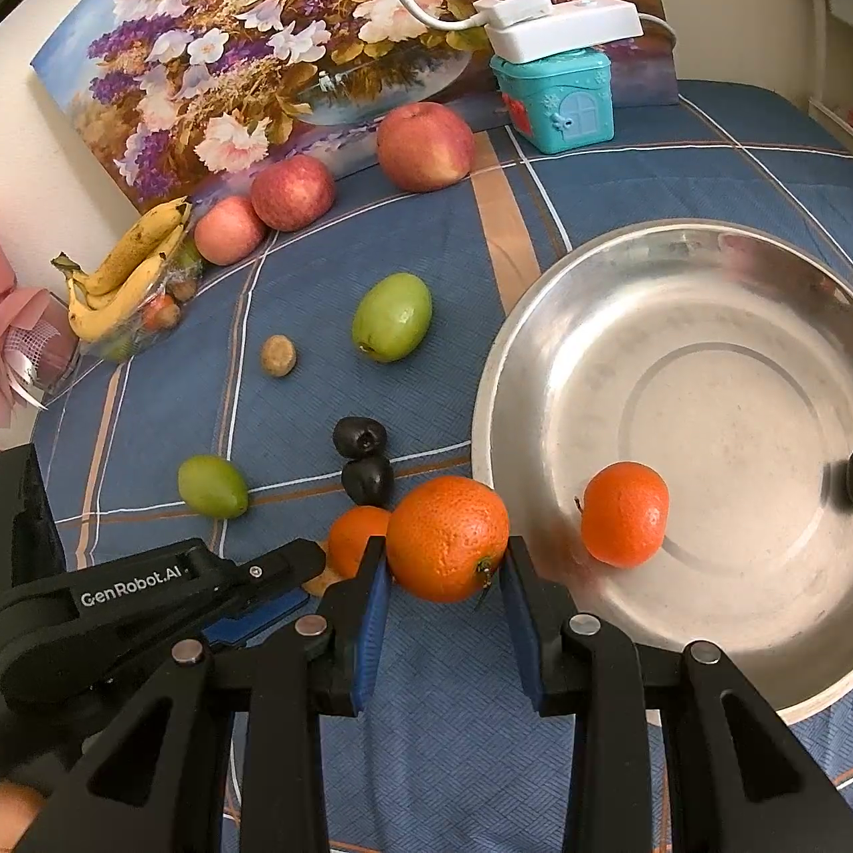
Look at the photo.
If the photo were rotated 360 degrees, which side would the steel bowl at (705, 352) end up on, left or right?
Right
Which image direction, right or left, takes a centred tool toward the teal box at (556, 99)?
Right
